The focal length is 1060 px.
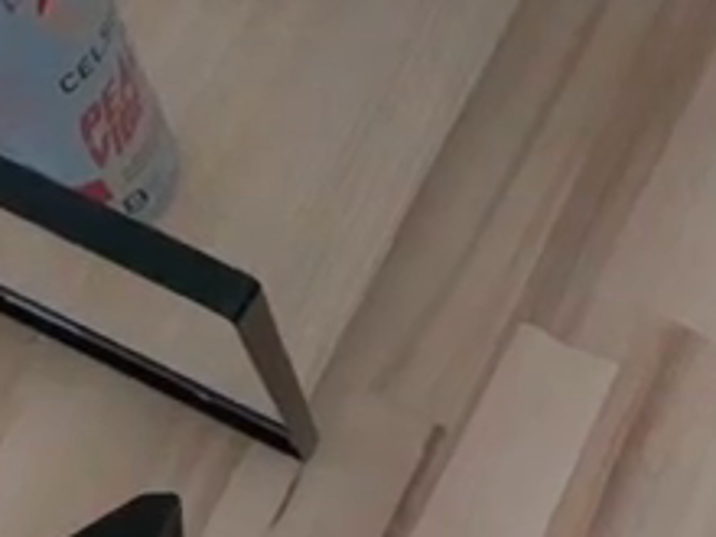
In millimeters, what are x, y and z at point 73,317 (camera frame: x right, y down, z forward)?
(-98, 18, 369)

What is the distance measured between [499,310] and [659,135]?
0.333 feet

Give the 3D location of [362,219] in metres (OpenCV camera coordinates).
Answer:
(0.002, -0.017, 0.379)

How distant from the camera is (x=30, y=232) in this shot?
38.1 centimetres

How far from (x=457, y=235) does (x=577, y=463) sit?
0.102 metres

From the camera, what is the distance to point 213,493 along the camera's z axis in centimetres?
39.0

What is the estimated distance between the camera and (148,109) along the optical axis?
13.34 inches

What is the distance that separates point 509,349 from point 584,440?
4.5 cm

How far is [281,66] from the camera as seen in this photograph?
402 millimetres

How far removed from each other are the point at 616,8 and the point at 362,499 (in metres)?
0.235

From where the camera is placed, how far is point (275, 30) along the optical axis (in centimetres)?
40.7

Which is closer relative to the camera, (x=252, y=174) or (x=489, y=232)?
(x=252, y=174)

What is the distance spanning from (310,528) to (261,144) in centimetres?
14.2

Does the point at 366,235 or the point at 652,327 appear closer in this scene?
the point at 366,235

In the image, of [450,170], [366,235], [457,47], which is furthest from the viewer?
[450,170]

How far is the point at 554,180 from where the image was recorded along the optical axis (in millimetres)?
430

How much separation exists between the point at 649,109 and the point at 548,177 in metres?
0.053

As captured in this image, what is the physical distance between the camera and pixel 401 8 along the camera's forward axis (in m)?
0.409

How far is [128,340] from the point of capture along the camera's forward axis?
0.366 m

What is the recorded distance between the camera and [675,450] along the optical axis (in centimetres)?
38.9

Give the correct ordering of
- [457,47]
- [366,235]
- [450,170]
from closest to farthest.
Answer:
[366,235] → [457,47] → [450,170]

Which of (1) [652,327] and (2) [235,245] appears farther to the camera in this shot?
(1) [652,327]

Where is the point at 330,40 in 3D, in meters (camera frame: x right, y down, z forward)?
(-0.010, -0.084, 0.405)
